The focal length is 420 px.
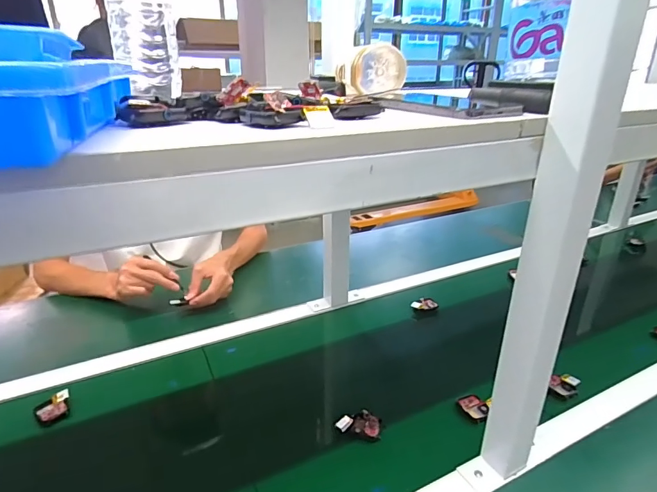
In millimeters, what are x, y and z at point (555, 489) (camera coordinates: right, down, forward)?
(258, 276, 476)

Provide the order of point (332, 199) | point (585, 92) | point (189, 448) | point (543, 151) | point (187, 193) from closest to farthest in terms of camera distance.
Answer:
point (187, 193), point (332, 199), point (585, 92), point (543, 151), point (189, 448)

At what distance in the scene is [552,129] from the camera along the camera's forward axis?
1.198 feet

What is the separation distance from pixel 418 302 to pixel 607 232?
2.306 ft

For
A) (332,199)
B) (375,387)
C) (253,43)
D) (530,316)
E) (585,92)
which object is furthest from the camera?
(253,43)

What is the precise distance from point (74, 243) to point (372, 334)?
2.215 ft

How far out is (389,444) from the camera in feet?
1.810

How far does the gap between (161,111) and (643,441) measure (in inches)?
26.87

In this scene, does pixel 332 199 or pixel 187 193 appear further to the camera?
pixel 332 199

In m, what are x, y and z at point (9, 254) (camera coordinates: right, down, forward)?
(-0.163, 0.004, 0.215)

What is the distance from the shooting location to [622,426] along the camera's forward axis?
1.851 ft

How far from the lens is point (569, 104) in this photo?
0.348 meters

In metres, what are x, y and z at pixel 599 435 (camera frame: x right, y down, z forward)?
(0.354, 0.248, 0.548)

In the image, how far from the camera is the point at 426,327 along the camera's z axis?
30.08 inches

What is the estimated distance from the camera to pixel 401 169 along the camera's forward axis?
31.8cm

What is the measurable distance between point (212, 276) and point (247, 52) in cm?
216.6

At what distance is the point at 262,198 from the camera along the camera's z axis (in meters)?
0.278

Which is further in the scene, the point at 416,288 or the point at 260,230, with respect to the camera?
the point at 260,230

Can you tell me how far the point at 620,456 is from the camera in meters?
0.525

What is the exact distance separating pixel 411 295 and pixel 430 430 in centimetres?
31.8

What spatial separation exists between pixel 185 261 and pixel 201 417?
0.385m

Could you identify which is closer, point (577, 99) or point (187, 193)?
point (187, 193)

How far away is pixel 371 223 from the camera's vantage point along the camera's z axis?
269.8 cm
